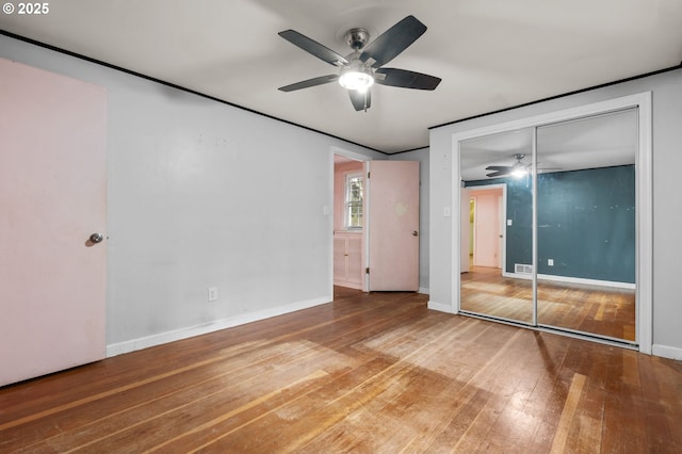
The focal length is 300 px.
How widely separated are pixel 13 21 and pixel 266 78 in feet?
5.30

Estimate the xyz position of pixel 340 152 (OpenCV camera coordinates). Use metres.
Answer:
(-0.01, -1.11, 4.54)

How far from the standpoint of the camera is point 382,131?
13.6 feet

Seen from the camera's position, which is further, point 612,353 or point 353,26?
point 612,353

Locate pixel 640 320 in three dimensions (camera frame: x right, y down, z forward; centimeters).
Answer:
(256, 80, 260)

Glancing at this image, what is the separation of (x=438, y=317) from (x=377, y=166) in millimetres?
2533

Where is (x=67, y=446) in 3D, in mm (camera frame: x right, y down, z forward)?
(-1279, 1025, 1422)

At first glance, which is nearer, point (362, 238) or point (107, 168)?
point (107, 168)

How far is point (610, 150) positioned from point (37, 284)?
4901 mm

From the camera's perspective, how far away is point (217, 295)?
3115 millimetres

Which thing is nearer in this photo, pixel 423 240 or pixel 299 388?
pixel 299 388

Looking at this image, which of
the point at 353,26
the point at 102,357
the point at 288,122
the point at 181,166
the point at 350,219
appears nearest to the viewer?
the point at 353,26

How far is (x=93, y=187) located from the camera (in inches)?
91.0

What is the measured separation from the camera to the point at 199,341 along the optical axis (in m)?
2.79

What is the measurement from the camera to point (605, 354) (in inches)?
100

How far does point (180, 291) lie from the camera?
2.86 metres

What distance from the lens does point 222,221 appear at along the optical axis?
3.17m

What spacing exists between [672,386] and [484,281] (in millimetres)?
2218

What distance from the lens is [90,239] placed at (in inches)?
90.0

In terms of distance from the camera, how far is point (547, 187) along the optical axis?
325cm

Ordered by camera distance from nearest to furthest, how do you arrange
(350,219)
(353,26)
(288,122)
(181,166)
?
1. (353,26)
2. (181,166)
3. (288,122)
4. (350,219)

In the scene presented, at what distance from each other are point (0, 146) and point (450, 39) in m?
3.03

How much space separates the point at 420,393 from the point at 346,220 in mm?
4176
